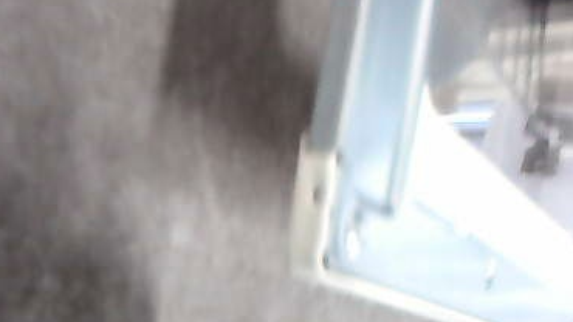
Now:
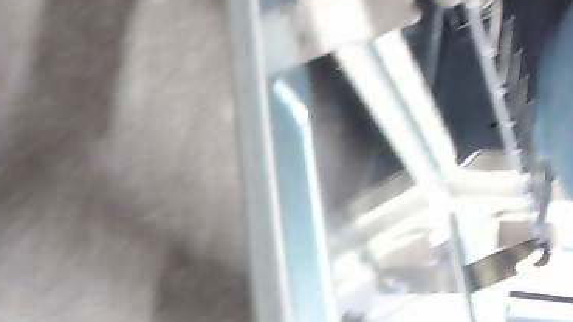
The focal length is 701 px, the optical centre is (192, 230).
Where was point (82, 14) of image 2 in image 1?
out of view
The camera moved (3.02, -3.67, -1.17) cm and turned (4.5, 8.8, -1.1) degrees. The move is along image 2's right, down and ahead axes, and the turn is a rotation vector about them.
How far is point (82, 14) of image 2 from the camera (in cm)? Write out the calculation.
In image 1: out of view, so can't triangulate
Estimated depth ≈ 19.1 cm
